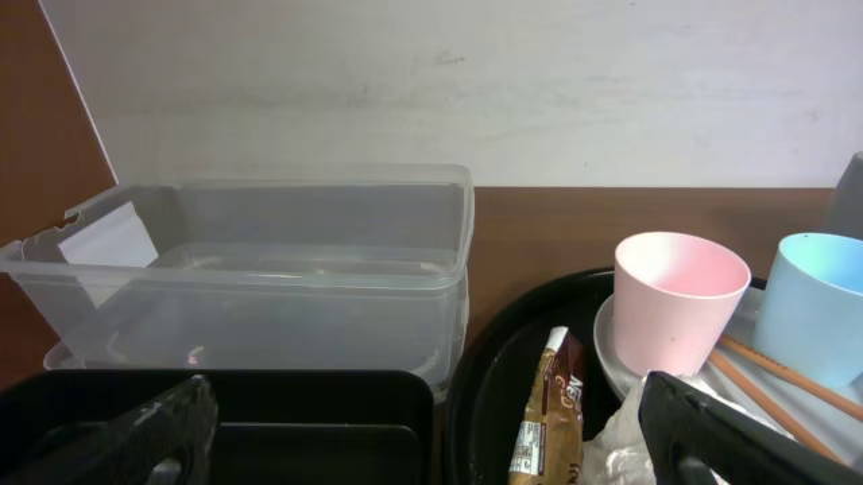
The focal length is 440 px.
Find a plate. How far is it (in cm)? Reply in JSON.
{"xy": [831, 425], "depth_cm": 26.8}
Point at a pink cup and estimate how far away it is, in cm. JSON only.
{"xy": [681, 276], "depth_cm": 30.0}
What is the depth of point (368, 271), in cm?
43.4
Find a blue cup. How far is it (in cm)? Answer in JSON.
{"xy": [807, 336], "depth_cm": 27.2}
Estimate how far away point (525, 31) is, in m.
0.516
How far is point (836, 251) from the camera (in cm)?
29.4
